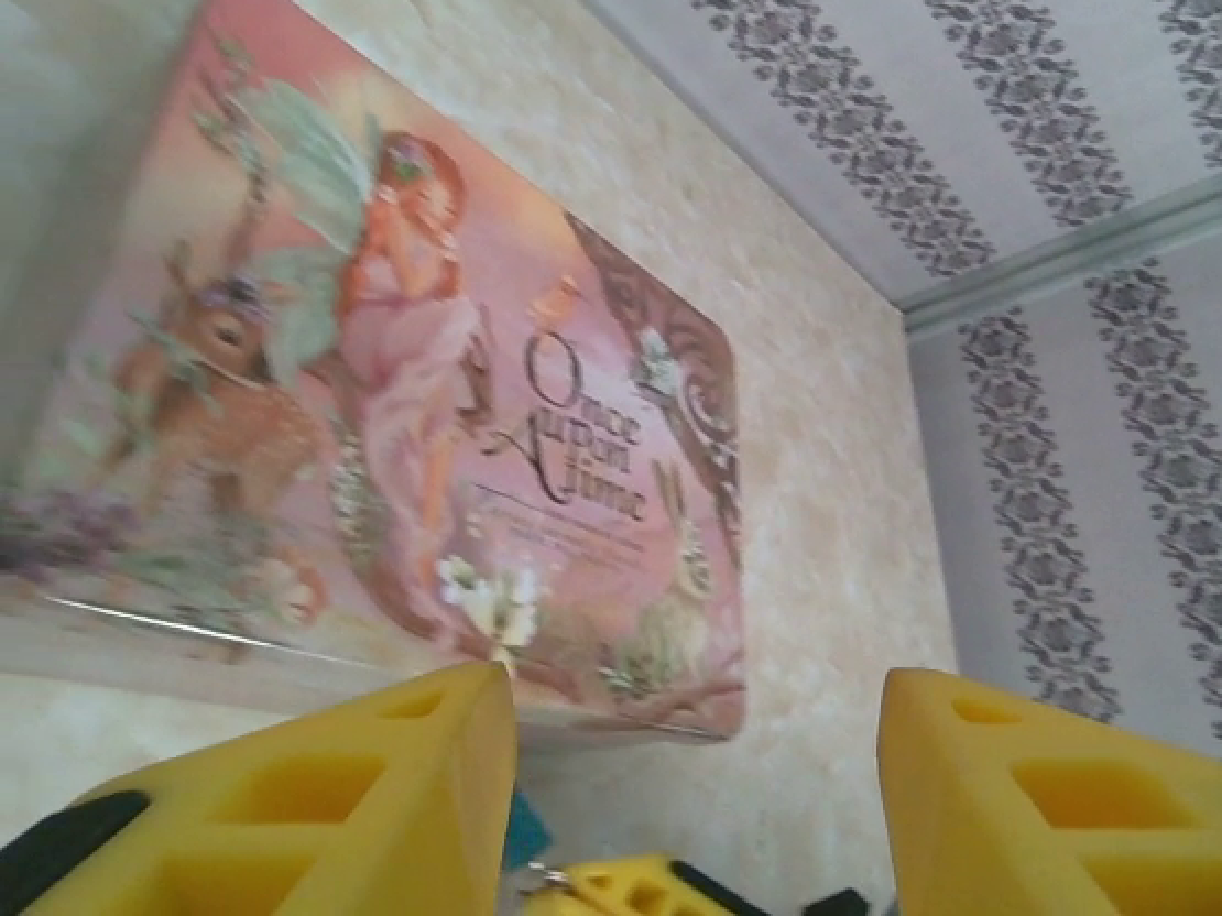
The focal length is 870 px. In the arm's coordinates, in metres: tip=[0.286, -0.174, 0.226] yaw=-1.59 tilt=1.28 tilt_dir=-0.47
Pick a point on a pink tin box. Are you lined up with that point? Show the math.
Pink tin box: pixel (364, 426)
Spot straight below the gripper: (115, 804)
Offset right in the picture ≈ 0.027 m
Offset up in the picture ≈ 0.094 m
Picture right, in the arm's axes = (cos(yaw), sin(yaw)) = (cos(-1.59), sin(-1.59)) = (-0.019, -1.000)
Picture up, in the arm's axes = (-sin(yaw), cos(yaw)) = (1.000, -0.019)
Move = offset right × picture right + offset up × picture up = 0.027 × (-0.019, -1.000) + 0.094 × (1.000, -0.019) = (0.093, -0.029) m
Target = tip + move = (0.286, -0.174) + (0.093, -0.029) = (0.379, -0.203) m
Distance to move = √(0.093² + (-0.029)²) = 0.097 m
Lined up (within 0.02 m)? 0.097 ≥ 0.02, so no
